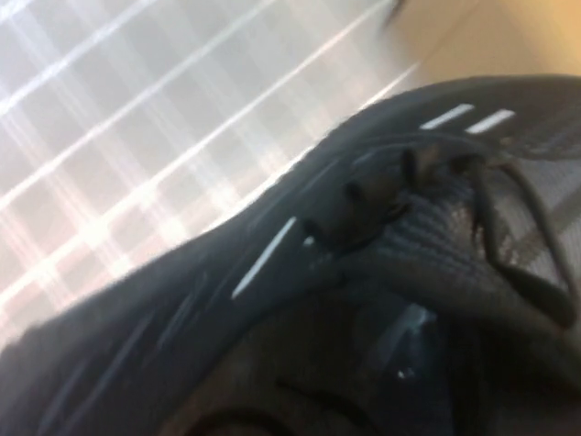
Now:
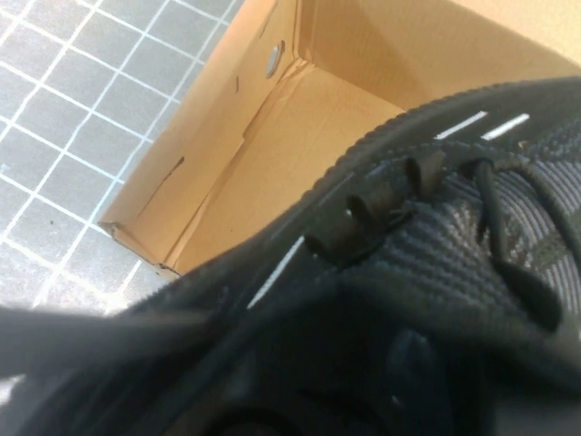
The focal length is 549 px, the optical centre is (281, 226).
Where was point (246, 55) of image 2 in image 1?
out of view
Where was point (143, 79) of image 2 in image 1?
out of view
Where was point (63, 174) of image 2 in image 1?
out of view
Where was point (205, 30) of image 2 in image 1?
out of view
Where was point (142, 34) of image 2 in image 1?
out of view
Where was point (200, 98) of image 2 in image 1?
out of view
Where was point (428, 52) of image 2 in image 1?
out of view
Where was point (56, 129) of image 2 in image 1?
out of view
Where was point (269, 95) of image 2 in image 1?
out of view
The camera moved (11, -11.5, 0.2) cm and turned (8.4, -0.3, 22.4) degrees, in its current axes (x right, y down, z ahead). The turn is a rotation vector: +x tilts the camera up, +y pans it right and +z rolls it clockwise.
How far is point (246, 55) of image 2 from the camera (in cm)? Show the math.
Same point in image 1: out of view, so can't triangulate
Estimated depth ≈ 31.5 cm
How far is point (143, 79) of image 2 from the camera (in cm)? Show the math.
Same point in image 1: out of view, so can't triangulate
Estimated depth ≈ 45.6 cm
